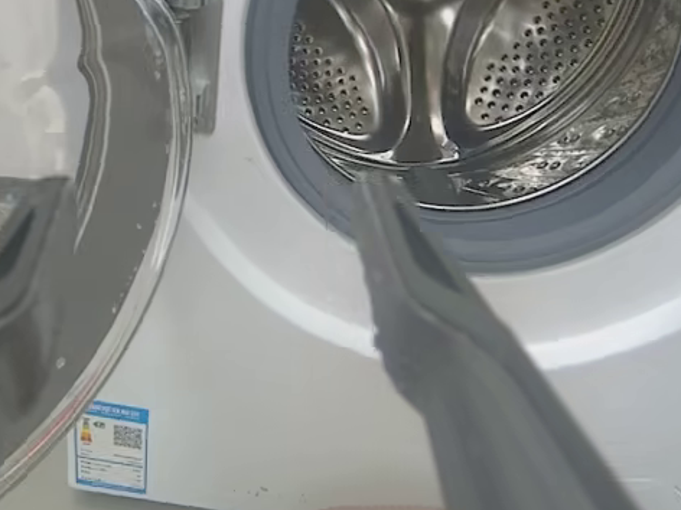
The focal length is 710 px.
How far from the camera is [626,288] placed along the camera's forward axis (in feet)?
1.904

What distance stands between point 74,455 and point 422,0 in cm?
62.1

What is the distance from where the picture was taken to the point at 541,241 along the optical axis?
561 millimetres

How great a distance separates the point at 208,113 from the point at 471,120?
0.496 meters

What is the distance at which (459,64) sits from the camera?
0.875 metres

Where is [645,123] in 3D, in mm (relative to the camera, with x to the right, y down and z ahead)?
(223, -99, 552)

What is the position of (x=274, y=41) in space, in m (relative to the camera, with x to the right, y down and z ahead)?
(-0.045, -0.147, 0.475)

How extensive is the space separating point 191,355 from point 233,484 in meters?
0.152

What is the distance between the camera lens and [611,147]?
567mm

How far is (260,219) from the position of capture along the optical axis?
546mm

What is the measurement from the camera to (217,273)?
21.68 inches

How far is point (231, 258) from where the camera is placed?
55.3 cm

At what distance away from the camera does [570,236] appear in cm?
55.9

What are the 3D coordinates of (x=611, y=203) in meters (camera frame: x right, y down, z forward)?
(0.195, -0.039, 0.552)

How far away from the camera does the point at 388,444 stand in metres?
0.641
